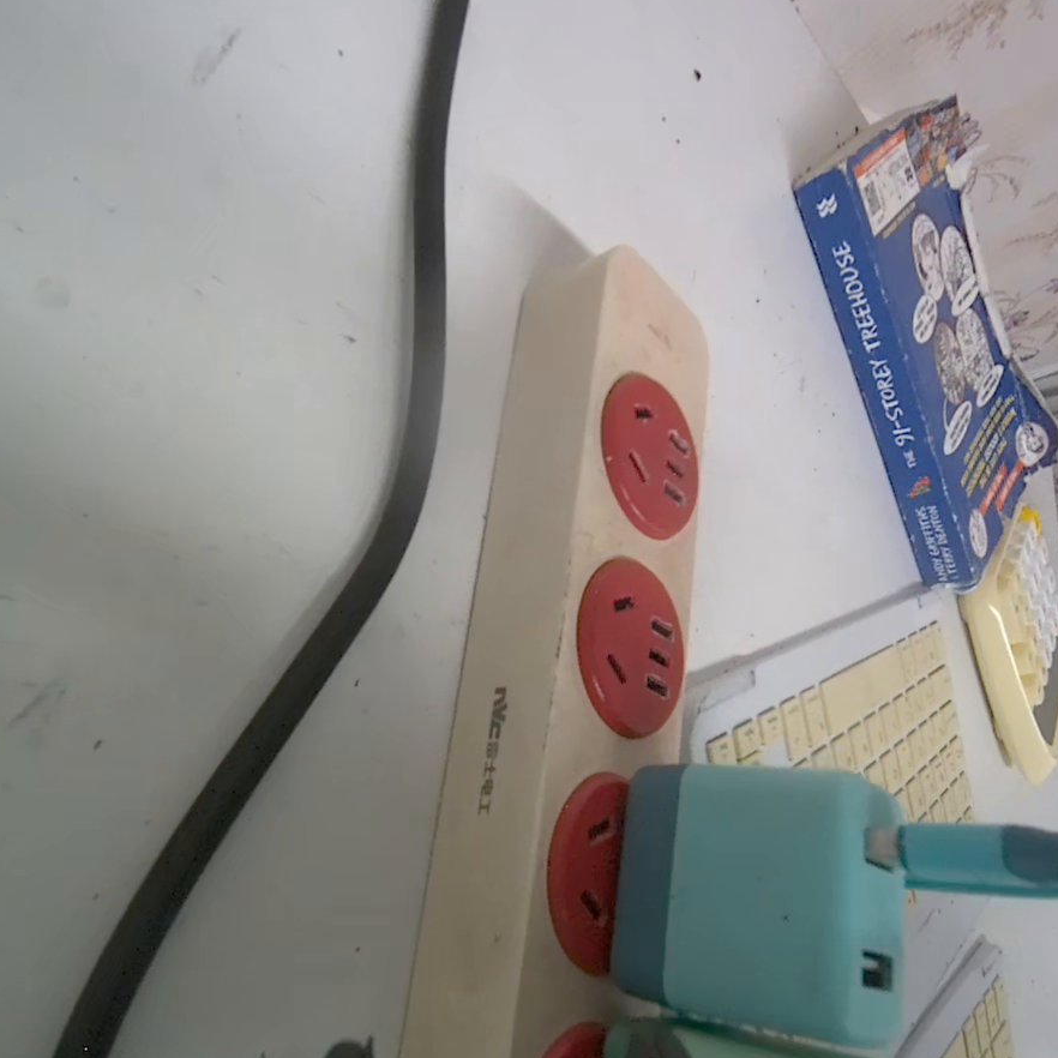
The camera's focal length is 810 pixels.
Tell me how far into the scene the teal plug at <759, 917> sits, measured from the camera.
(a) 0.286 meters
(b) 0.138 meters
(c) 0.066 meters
b
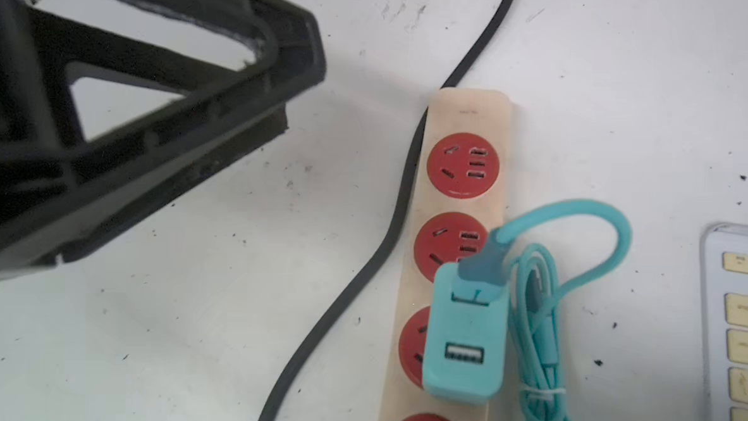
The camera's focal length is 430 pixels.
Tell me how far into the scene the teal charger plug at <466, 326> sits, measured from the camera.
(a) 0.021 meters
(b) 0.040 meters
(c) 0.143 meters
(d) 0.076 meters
c
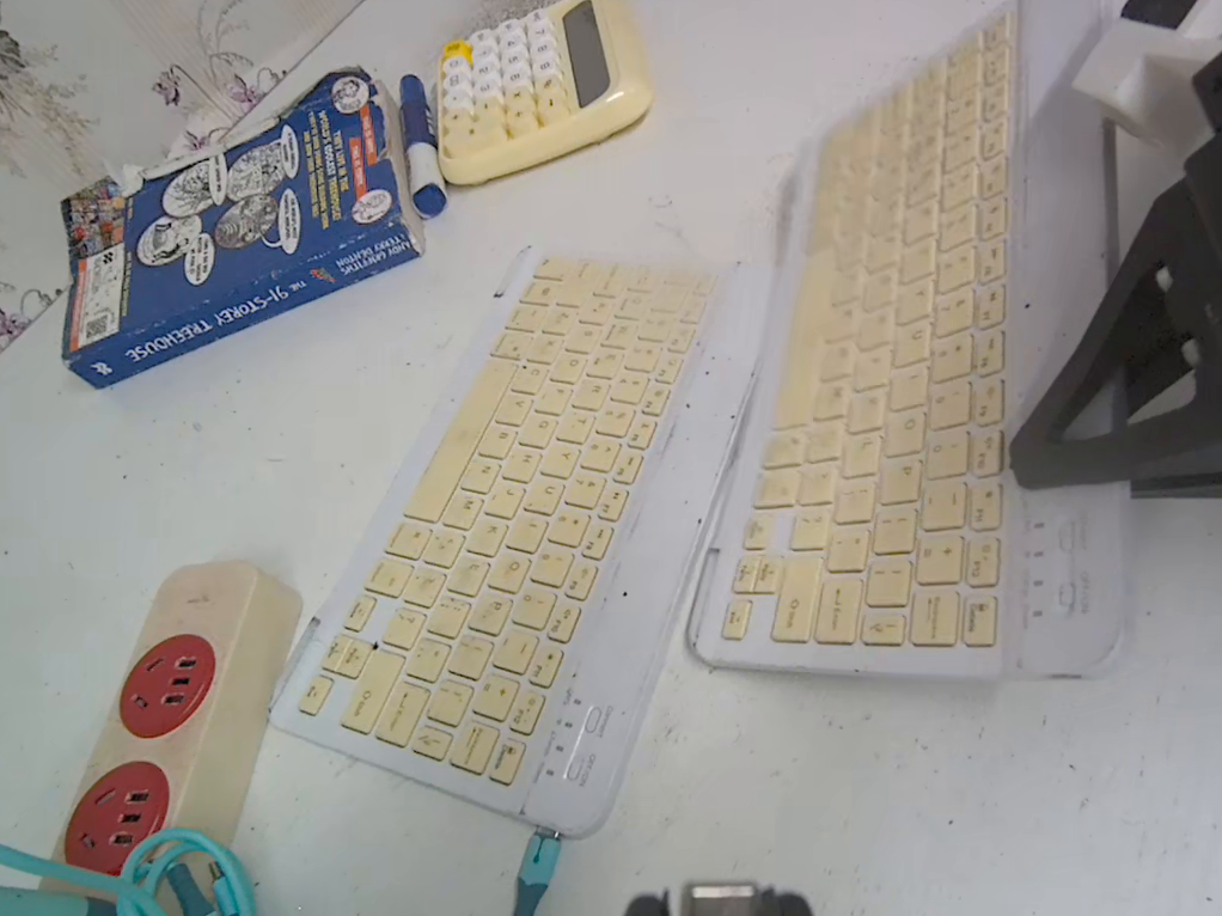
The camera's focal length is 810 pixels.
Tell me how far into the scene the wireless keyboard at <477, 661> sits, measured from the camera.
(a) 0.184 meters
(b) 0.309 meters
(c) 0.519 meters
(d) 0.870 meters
b
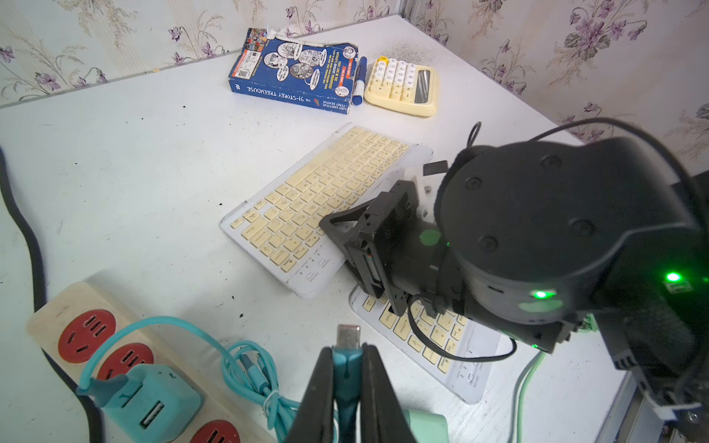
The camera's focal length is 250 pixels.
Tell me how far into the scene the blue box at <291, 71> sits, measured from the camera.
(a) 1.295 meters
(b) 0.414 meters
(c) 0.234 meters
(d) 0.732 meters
b
